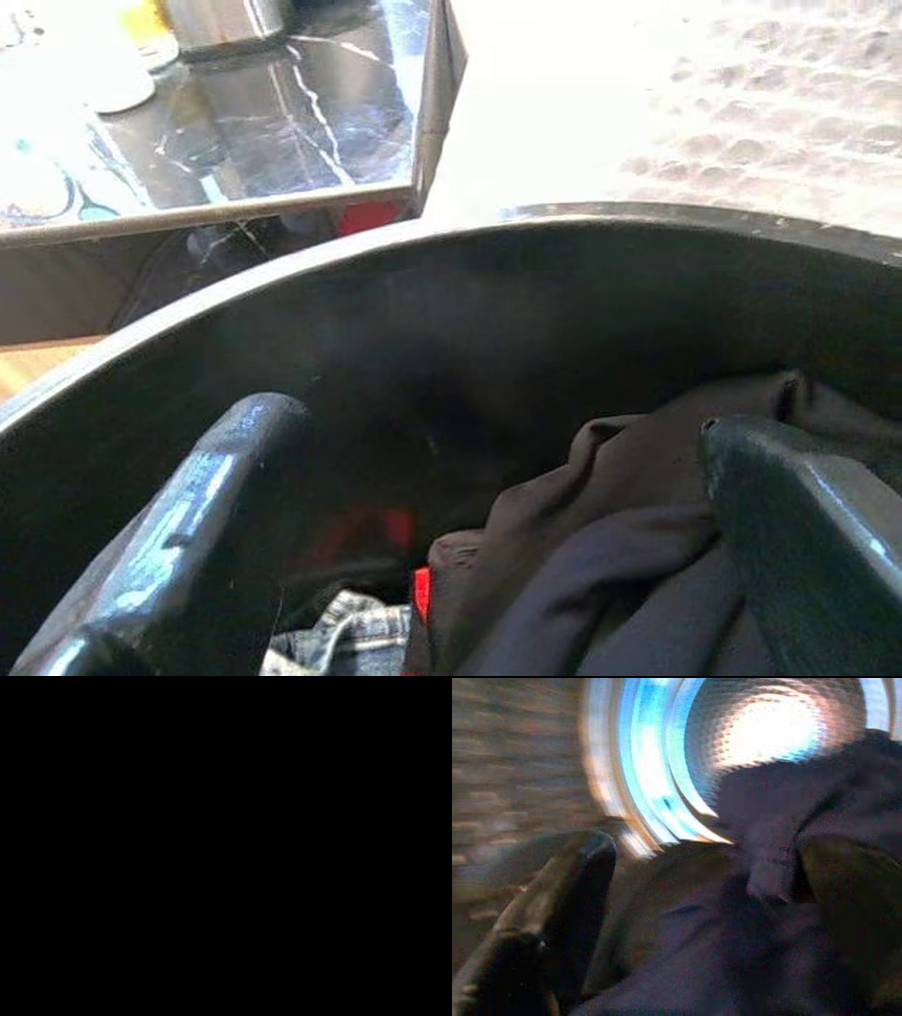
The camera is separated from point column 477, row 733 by 376 millimeters.
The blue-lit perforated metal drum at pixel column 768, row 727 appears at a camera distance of 478 millimeters.
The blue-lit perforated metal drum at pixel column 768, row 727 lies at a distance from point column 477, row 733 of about 435 millimeters.
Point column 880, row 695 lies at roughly 398 millimeters from the camera.
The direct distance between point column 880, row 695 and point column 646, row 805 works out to 397 millimeters.
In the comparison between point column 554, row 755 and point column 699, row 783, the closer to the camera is point column 554, row 755.
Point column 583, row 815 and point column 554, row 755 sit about 110 millimeters from each other.
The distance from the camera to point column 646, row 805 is 549 millimeters.
